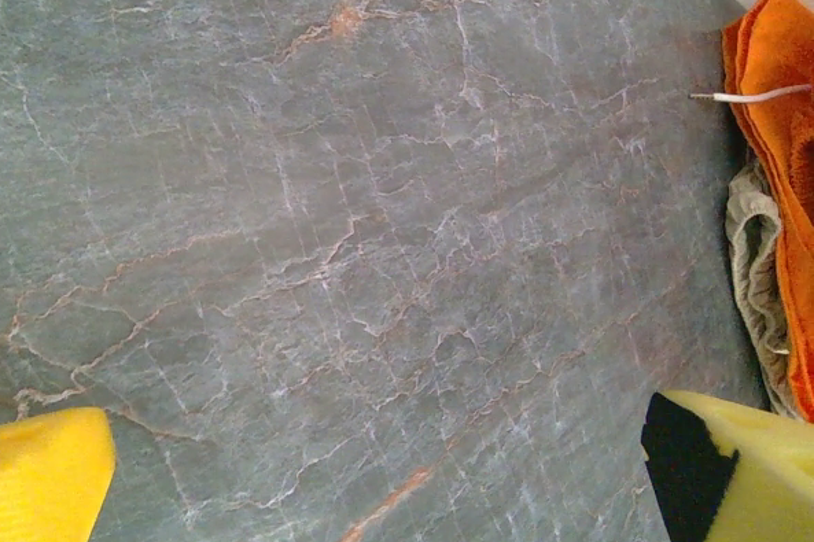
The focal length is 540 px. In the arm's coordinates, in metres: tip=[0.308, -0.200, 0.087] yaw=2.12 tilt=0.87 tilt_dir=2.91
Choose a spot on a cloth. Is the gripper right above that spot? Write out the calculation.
Cloth: pixel (751, 211)
Going straight down, the gripper lands at: (206, 372)
Offset right in the image ≈ 0.362 m
Offset up in the image ≈ 0.072 m
Image right, in the arm's axes = (cos(yaw), sin(yaw)) = (cos(2.12), sin(2.12)) = (-0.522, 0.853)
Image up, in the arm's axes = (-sin(yaw), cos(yaw)) = (-0.853, -0.522)
Move = offset right × image right + offset up × image up = 0.362 × (-0.522, 0.853) + 0.072 × (-0.853, -0.522) = (-0.250, 0.271) m
New position = tip + move = (0.308, -0.200) + (-0.250, 0.271) = (0.058, 0.071) m
Length of the move = √((-0.250)² + 0.271²) = 0.369 m
Lined up (within 0.02 m)? 0.369 ≥ 0.02, so no
